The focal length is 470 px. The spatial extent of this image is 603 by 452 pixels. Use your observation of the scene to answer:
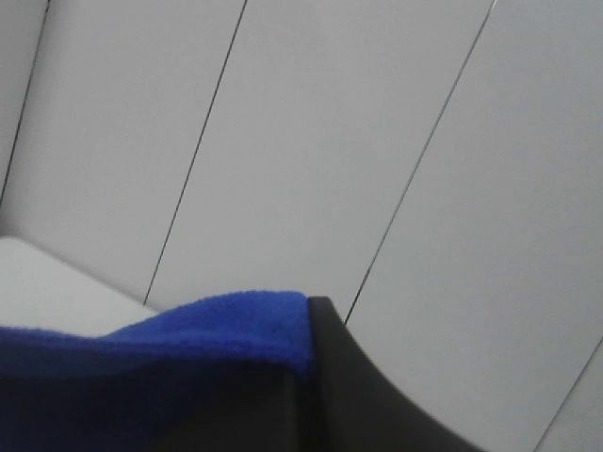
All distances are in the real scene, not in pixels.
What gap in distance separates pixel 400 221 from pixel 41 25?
0.68m

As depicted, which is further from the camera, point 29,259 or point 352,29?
point 29,259

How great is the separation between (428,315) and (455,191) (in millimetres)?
184

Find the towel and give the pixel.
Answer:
(189, 333)

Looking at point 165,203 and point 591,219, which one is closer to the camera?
point 591,219

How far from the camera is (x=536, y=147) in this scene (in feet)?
1.92

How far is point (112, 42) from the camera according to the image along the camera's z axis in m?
0.76

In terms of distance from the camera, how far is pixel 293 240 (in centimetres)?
71.7

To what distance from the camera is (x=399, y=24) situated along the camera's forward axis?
60.7 cm

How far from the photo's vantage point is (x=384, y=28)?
614 mm

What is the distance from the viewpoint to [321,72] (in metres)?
0.65

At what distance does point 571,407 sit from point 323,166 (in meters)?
0.47

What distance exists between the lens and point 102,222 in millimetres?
853

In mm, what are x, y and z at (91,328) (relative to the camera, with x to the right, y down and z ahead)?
(-345, 195, 782)

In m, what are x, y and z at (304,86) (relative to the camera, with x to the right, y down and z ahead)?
(0.004, -0.174, 0.663)

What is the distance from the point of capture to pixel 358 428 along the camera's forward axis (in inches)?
2.57

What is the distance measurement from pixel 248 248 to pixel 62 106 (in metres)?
0.41
